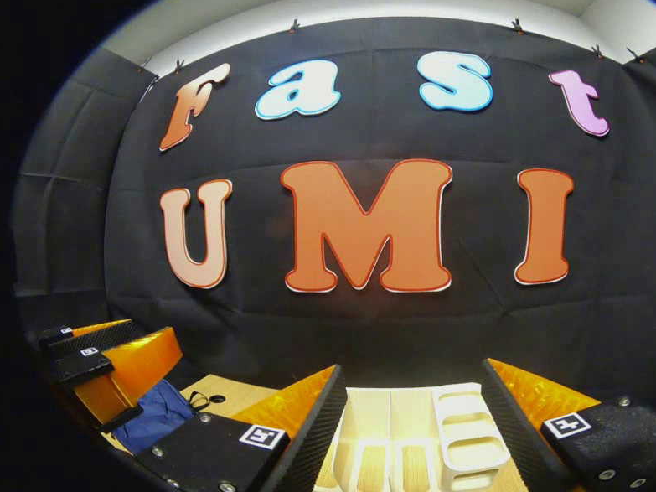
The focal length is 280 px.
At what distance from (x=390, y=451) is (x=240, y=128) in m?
0.977

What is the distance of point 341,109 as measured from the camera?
0.603m

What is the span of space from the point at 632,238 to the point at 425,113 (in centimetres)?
73.8

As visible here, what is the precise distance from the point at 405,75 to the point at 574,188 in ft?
1.856

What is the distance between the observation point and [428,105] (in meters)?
0.549

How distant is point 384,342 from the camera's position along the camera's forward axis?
59.2cm

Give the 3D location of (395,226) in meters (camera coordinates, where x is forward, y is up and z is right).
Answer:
(0.548, 0.046, 0.139)

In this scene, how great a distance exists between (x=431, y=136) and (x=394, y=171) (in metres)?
0.140

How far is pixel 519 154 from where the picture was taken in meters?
0.485

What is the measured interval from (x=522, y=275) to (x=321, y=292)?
1.541 ft

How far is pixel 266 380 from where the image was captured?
739 mm

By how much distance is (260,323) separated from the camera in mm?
671

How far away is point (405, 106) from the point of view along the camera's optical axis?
0.562 metres

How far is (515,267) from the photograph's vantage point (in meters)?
0.495

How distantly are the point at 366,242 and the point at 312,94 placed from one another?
49.2 centimetres

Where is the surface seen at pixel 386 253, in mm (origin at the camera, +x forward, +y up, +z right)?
(558, -18, 124)

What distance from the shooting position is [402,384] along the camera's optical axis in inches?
23.58

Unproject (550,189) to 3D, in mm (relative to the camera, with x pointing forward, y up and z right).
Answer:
(463, 165, 515)

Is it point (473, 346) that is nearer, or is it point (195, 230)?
point (473, 346)

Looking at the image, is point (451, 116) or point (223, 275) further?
point (223, 275)
